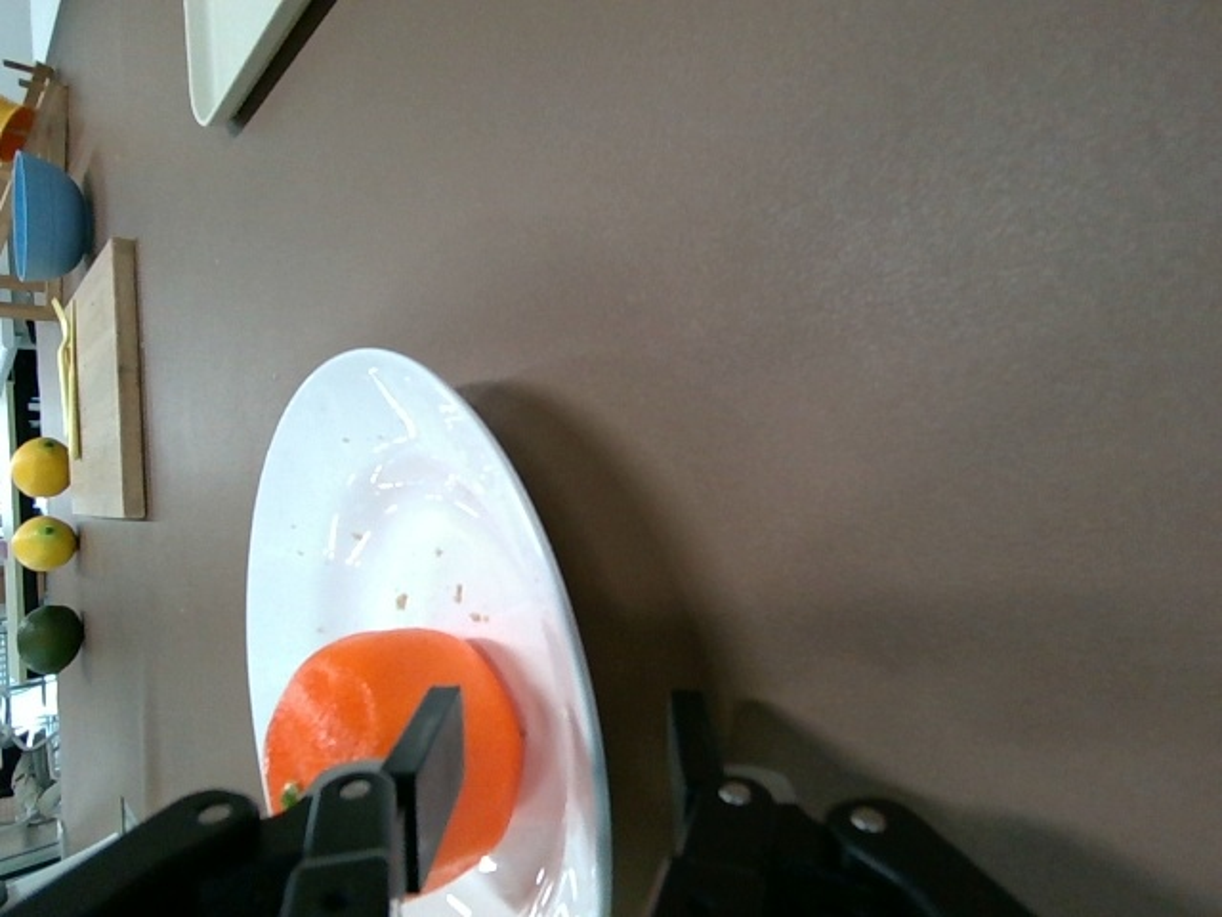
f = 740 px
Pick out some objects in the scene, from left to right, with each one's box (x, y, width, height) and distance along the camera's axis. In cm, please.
1. wooden dish rack: [0, 59, 67, 262]; 87.2 cm
2. yellow lemon: [10, 436, 61, 61]; 88.3 cm
3. blue bowl: [11, 151, 81, 130]; 75.8 cm
4. yellow lemon: [11, 516, 65, 55]; 91.4 cm
5. yellow utensil: [52, 298, 28, 160]; 81.5 cm
6. wooden cutting board: [69, 239, 78, 281]; 67.2 cm
7. white plate: [183, 0, 126, 126]; 40.3 cm
8. white plate: [246, 350, 365, 567]; 26.9 cm
9. orange tomato: [263, 629, 260, 261]; 18.6 cm

